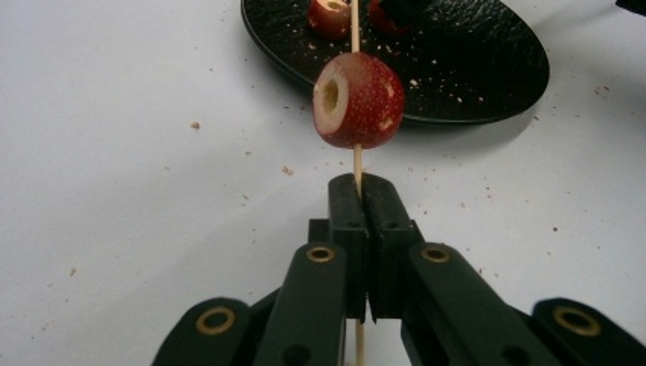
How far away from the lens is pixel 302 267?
0.222ft

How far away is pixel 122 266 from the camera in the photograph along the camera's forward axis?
12.5 centimetres

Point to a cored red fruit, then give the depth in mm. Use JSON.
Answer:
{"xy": [358, 98], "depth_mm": 80}

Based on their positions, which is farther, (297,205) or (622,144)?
(622,144)

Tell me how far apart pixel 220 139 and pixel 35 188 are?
7.8 cm

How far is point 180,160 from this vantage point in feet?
0.513

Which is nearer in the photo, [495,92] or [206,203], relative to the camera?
[206,203]

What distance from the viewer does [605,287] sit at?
5.89 inches

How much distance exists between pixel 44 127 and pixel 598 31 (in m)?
0.443

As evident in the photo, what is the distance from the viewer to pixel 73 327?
111mm

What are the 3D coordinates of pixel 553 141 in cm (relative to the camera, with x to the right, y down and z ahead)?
(14.5, -2.7, 20.7)

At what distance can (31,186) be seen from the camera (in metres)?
0.138

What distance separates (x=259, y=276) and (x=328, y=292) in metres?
0.076

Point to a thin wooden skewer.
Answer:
(357, 159)

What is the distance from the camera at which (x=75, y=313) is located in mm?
113

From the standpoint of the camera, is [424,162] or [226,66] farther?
[226,66]

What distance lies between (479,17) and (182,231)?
0.266 m

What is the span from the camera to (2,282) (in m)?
0.115

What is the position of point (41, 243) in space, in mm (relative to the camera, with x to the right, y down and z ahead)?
(-107, 23, 125)
